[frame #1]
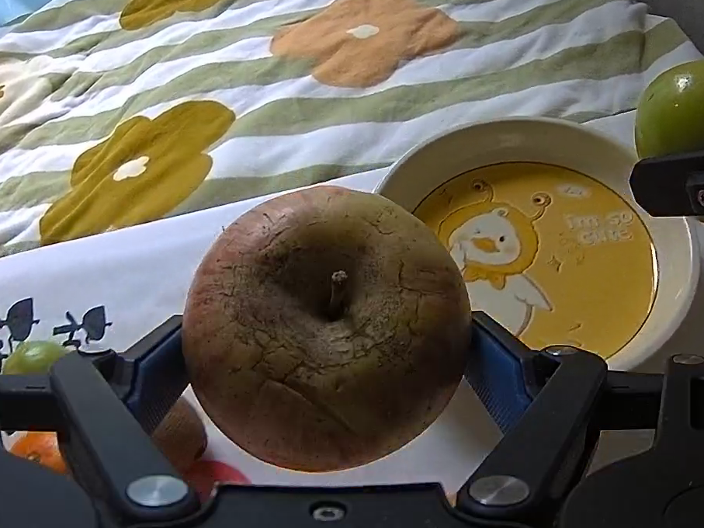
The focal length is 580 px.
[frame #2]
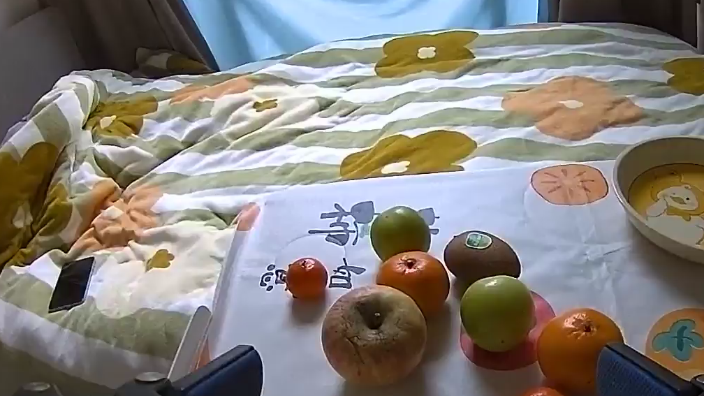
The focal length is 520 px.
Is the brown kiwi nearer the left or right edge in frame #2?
Right.

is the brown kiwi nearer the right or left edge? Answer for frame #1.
Left.

